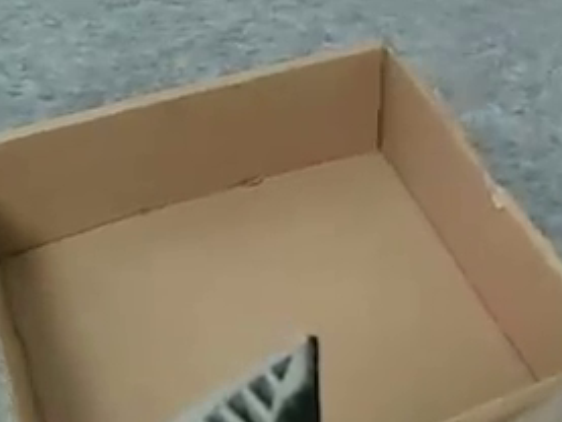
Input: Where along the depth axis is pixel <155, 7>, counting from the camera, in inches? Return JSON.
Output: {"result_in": 20}
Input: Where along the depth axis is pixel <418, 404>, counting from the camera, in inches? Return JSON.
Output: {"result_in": 14}
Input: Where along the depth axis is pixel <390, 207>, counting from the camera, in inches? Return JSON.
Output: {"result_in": 16}
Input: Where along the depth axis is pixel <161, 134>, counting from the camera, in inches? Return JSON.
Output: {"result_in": 16}
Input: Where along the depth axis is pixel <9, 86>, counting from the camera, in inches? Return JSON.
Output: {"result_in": 19}
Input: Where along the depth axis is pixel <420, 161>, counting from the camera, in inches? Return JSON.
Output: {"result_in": 16}
